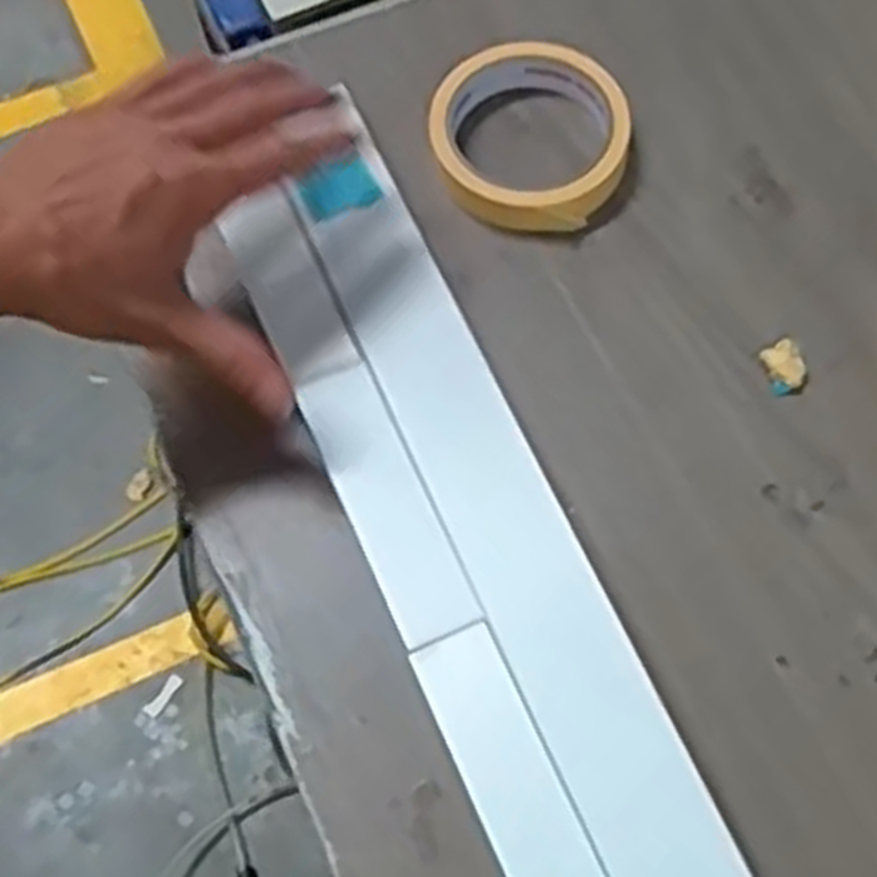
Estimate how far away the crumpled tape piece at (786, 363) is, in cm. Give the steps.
Opposite edges: (773, 343), (799, 393)
Actual size ≈ 2.6 cm
Size in the image = √((799 − 773)² + (393 − 343)²) = 56 px
Focal length ≈ 1170 px
Distance = focal length × actual size / size in the image = 1170 × 2.6 / 56 = 54.3 cm
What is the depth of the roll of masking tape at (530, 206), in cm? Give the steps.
Opposite edges: (428, 137), (633, 137)
Actual size ≈ 10.0 cm
Size in the image = 633 − 428 = 205 px
Distance = focal length × actual size / size in the image = 1170 × 10.0 / 205 = 57.1 cm
